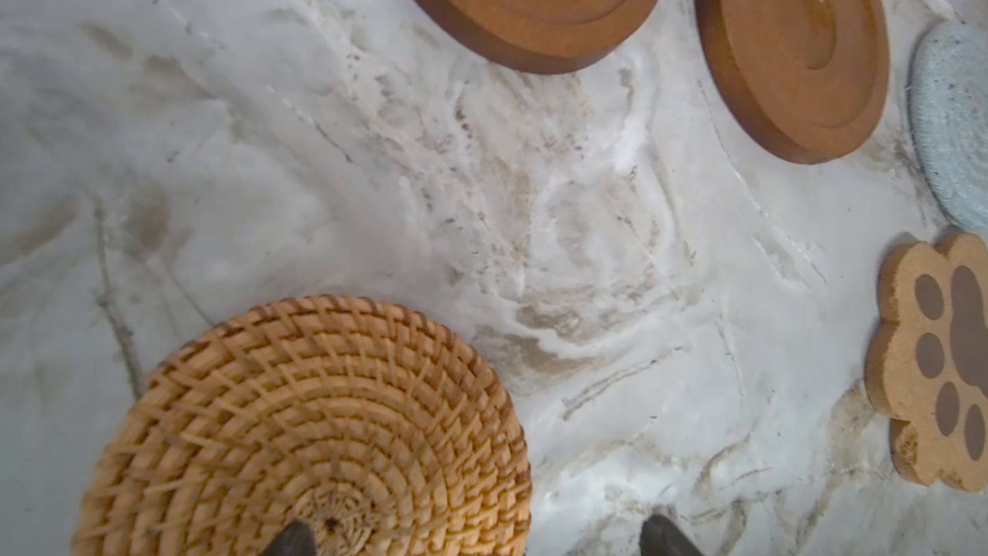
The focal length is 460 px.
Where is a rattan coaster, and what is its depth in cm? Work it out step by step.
Location: (328, 414)
Edge pixels: (91, 486), (530, 486)
Apparent size = 530 - 91 = 439 px
Actual size ≈ 10.3 cm
Distance from the camera = focal length × actual size / apparent size = 460 × 10.3 / 439 = 10.8 cm
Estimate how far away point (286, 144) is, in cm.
11.9
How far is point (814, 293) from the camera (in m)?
0.20
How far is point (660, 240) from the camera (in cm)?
16.5
